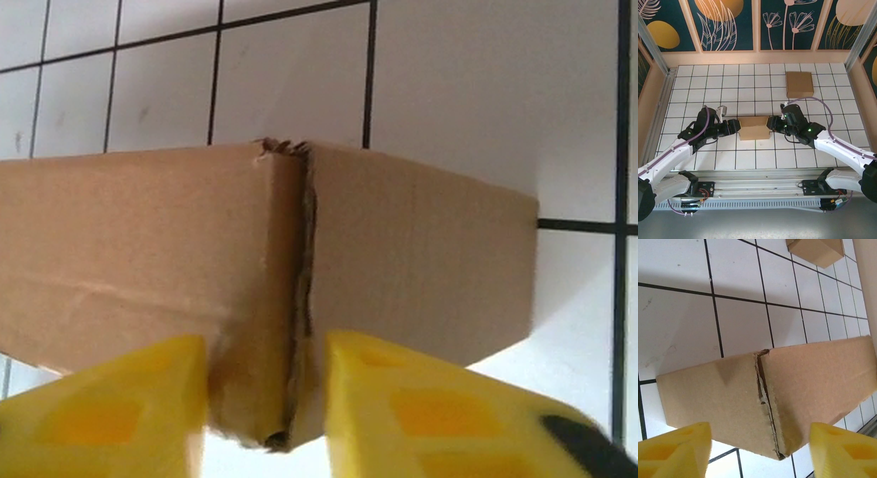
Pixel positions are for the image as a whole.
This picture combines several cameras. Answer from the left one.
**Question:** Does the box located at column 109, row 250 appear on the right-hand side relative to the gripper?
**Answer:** No.

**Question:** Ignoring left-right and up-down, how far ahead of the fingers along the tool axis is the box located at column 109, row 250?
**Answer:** 29 mm.

